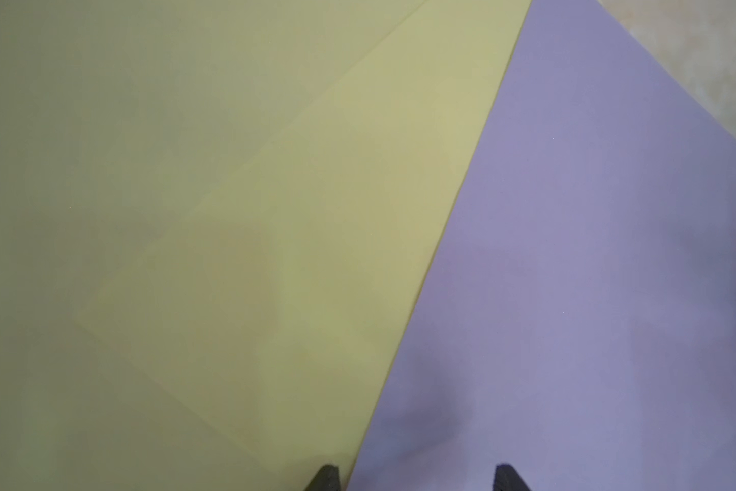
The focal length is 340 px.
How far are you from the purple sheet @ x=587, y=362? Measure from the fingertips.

around 3.0in

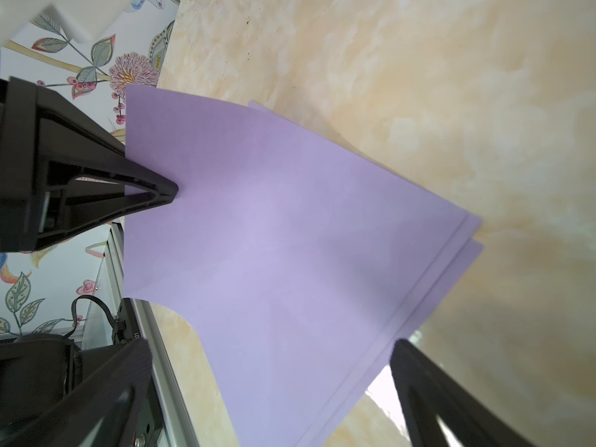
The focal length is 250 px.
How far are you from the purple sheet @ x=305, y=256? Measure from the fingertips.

around 3.0in

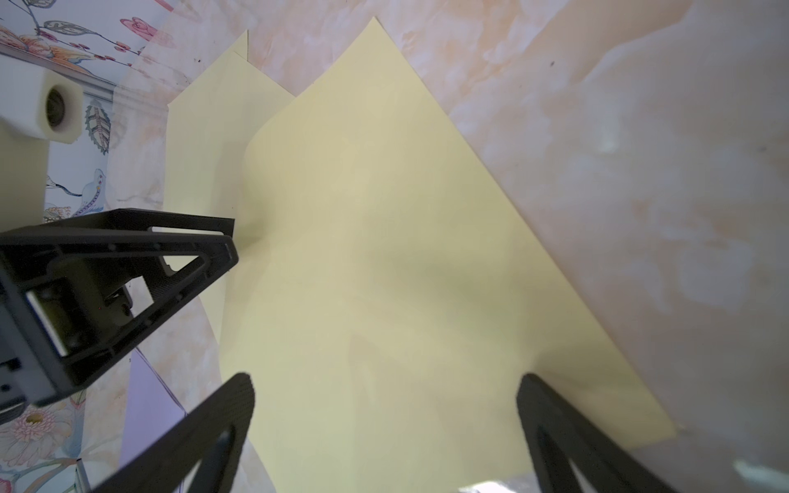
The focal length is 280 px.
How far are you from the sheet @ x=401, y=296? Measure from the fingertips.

around 1.6in

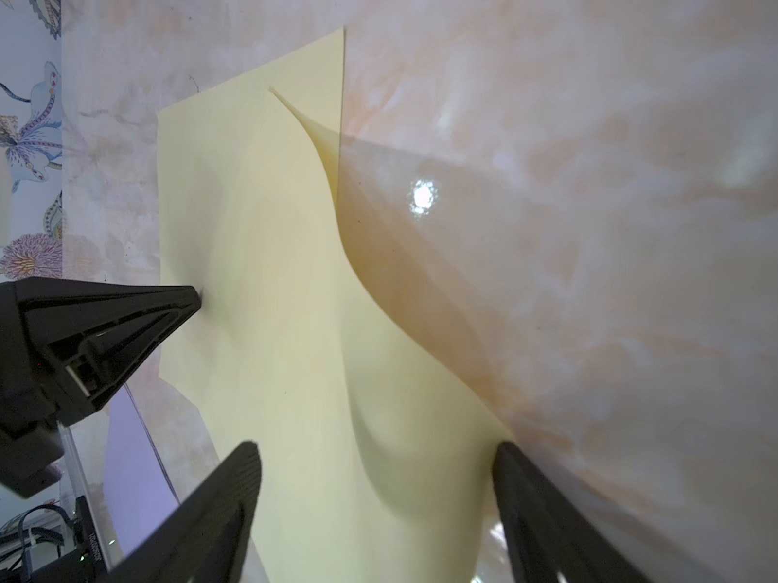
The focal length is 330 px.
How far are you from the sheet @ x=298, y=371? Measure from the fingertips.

around 2.6in

